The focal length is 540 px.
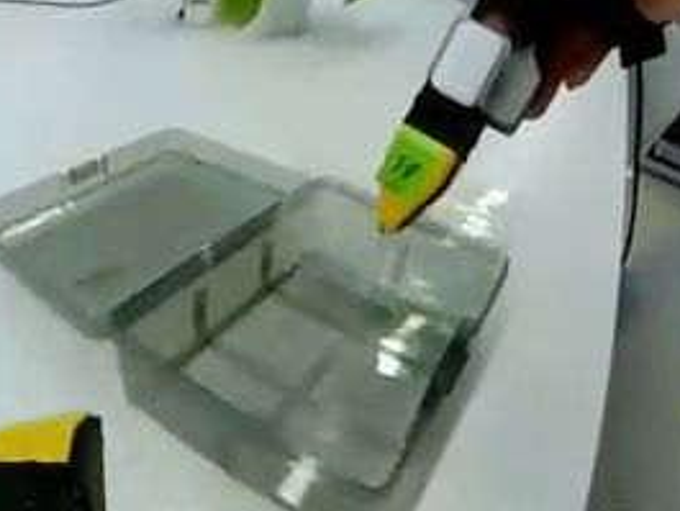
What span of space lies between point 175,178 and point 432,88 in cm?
17.6

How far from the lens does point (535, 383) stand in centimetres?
26.6

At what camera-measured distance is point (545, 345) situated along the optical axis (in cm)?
29.4

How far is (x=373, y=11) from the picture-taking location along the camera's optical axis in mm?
1004

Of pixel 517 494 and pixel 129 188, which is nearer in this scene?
pixel 517 494

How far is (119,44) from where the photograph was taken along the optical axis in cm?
56.4

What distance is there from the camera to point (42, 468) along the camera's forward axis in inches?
3.06

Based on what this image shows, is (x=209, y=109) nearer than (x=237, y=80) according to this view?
Yes

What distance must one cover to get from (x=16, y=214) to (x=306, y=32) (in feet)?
2.000

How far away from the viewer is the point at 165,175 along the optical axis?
12.58 inches

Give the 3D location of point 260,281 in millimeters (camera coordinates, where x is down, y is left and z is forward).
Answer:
(14, 42, 284)

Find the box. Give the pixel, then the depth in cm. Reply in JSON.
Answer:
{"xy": [306, 337], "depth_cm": 26.7}

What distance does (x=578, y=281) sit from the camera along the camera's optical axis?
35.3 cm

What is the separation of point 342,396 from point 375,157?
257mm

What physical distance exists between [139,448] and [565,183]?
0.444 metres

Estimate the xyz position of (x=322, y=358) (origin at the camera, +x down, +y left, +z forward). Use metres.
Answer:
(0.049, 0.009, 0.257)

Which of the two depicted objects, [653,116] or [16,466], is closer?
[16,466]

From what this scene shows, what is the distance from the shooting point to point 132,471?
0.188 metres
